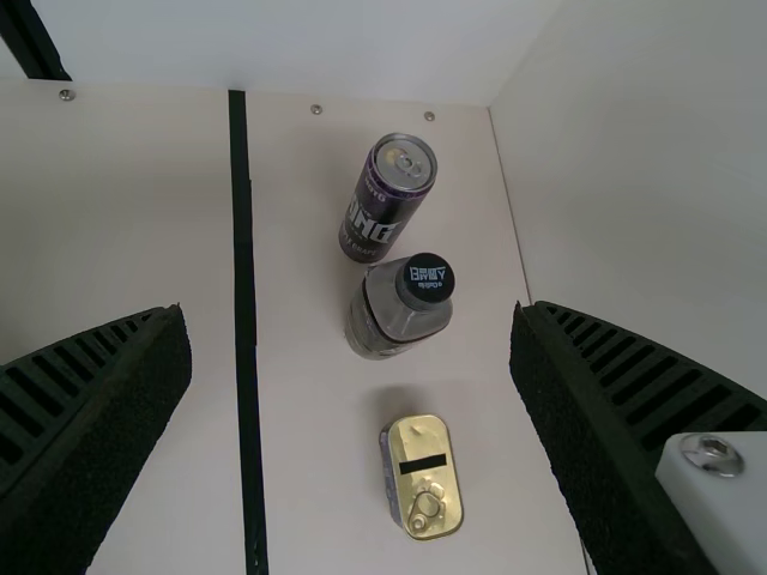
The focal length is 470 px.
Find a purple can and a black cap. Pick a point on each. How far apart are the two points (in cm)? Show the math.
Purple can: pixel (398, 176), depth: about 36.8 cm
Black cap: pixel (427, 274), depth: about 33.1 cm
Offset in the image plane: about 8.0 cm
Depth offset = 36.8 - 33.1 = 3.7 cm
Straight-line distance = sqrt(offset in the image plane^2 + depth offset^2) = sqrt(8.0^2 + 3.7^2) = 8.8 cm
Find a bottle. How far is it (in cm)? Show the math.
Pixel: (400, 306)
Edges: (388, 263), (411, 346)
Span in pixels = sqrt((411 - 388)^2 + (346 - 263)^2) = 86 px
True span: about 6.7 cm
Depth = focal length * true span / span in pixels = 470 * 6.7 / 86 = 36.6 cm
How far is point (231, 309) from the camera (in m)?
0.451
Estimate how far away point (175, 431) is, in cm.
40.6
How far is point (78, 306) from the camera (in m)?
0.418
